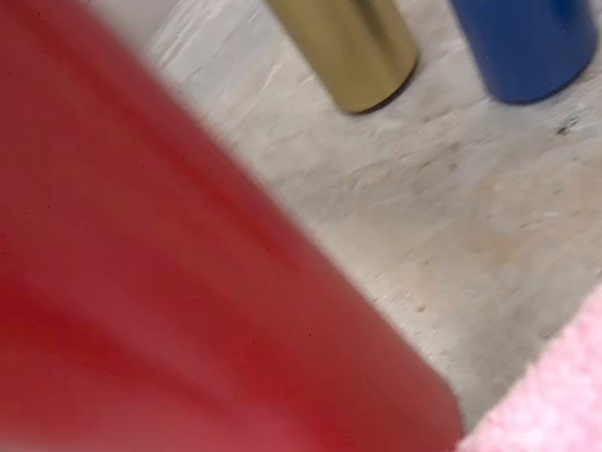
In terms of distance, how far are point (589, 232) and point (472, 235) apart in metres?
0.06

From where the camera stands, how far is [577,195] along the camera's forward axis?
0.24m

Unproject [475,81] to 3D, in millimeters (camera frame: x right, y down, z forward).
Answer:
(105, -79, 332)

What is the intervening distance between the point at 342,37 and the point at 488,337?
0.636 feet

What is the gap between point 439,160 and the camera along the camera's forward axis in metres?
0.31

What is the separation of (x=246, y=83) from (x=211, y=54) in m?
0.10

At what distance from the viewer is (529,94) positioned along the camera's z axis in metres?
0.29

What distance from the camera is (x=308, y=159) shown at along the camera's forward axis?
1.288ft

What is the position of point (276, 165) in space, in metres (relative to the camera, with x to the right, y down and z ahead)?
(-0.013, -0.035, 0.412)

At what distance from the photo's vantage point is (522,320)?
22.0cm

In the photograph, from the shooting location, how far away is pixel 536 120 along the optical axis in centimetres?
28.4

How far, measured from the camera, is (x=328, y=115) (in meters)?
0.41

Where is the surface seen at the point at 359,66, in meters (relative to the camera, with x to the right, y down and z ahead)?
(0.039, -0.086, 0.357)

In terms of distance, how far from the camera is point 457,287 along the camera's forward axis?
0.25 m

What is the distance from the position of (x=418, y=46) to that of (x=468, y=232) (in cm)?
16.5

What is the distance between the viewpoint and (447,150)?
0.31 metres
